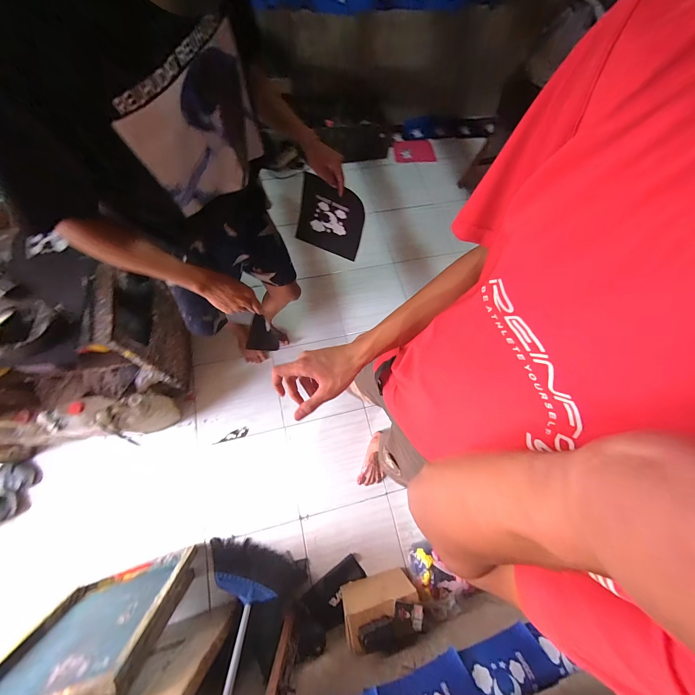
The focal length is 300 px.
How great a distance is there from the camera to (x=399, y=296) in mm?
1778

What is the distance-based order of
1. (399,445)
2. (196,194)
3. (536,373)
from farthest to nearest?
(399,445), (196,194), (536,373)

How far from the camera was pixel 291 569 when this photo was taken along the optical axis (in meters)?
1.26

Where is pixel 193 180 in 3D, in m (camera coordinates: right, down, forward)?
(-0.296, -0.320, 0.572)

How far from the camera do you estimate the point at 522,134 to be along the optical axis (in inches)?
9.71

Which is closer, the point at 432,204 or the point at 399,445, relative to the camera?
the point at 399,445

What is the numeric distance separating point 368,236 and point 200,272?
144.9 centimetres

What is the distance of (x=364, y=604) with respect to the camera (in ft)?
3.55

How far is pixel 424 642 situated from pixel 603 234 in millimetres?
1317

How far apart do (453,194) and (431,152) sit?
41.6cm

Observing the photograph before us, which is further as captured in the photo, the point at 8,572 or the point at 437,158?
the point at 437,158

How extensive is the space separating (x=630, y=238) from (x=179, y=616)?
5.459 ft

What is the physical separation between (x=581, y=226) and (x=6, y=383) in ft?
5.67

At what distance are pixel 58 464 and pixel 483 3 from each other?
3.24 metres

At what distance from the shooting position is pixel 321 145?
29.55 inches

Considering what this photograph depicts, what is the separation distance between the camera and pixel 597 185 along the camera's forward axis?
0.16m

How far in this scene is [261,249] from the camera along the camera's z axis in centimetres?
91.4

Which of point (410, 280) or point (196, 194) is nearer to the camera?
point (196, 194)

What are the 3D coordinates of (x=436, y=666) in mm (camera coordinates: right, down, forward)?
(191, 680, 636)

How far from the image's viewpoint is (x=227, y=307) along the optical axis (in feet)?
2.14

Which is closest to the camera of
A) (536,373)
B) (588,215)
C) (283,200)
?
(588,215)

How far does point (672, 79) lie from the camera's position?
0.13 m

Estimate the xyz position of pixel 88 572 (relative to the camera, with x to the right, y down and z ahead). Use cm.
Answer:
(-106.5, 92.3, 122.4)
